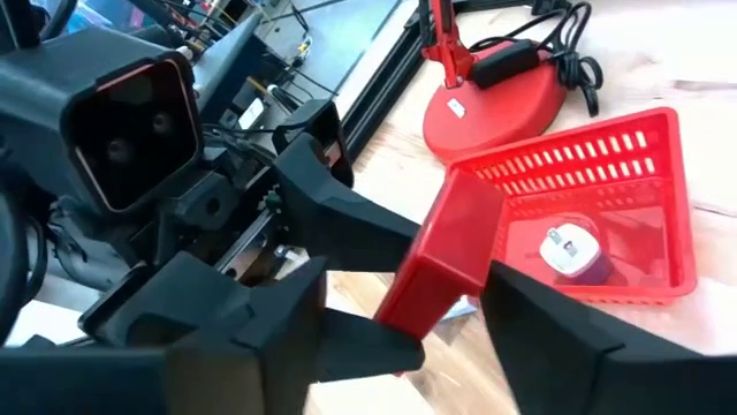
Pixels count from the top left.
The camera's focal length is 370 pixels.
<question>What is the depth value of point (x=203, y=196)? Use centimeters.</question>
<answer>13.3 cm</answer>
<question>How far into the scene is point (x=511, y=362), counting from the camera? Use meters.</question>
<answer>0.086 m</answer>
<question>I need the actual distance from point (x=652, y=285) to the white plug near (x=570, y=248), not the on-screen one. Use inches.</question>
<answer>2.1 in</answer>
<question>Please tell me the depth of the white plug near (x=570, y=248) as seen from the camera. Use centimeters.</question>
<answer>23.1 cm</answer>
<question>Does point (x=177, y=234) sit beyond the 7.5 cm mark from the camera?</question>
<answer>yes</answer>
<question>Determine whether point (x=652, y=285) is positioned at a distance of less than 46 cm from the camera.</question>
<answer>yes</answer>
